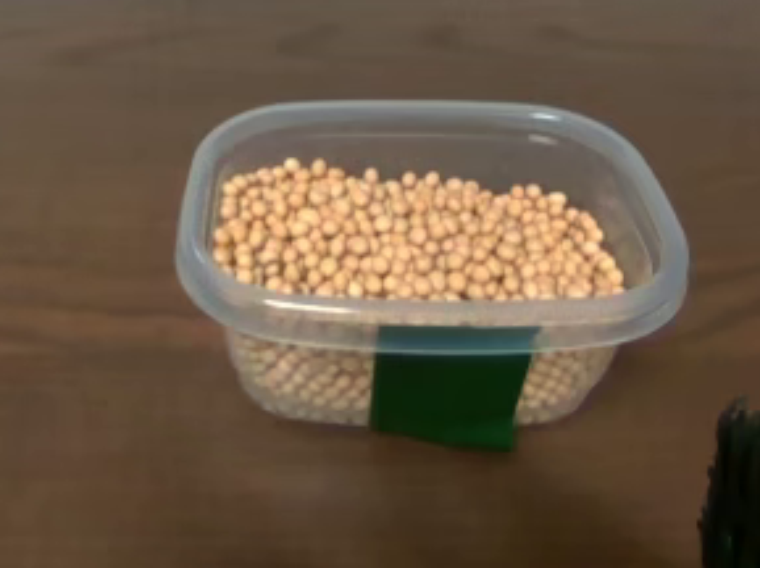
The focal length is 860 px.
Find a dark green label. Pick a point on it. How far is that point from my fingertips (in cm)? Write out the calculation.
Where the fingertips would meet: at (265, 519), depth ≈ 9.5 cm
Dark green label: at (443, 395), depth ≈ 27.6 cm
Forward = object depth − fingertip depth = 27.6 − 9.5 = 18.1 cm
Right of the fingertips ≈ 5.7 cm
Down from the fingertips ≈ 2.7 cm
Straight-line distance = √(forward² + right² + down²) = √(18.1² + 5.7² + 2.7²) = 19.2 cm
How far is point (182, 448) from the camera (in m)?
0.295
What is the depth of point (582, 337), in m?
0.244
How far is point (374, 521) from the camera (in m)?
0.270
